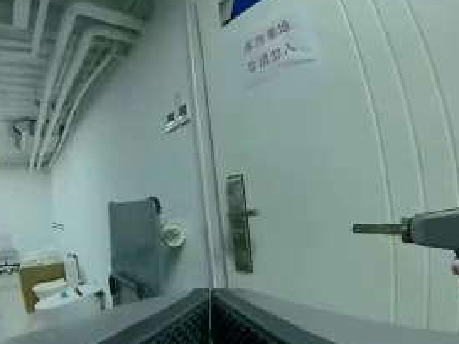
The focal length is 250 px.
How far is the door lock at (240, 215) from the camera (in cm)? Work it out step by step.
Actual size ≈ 33.6 cm
Edge pixels: (237, 174), (246, 271)
Size in pixels = √((246 - 237)² + (271 - 174)²) = 97 px
Depth = focal length × actual size / size in pixels = 250 × 33.6 / 97 = 86.6 cm
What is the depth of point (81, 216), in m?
2.723
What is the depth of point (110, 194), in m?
1.951
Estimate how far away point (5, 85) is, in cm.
233.7
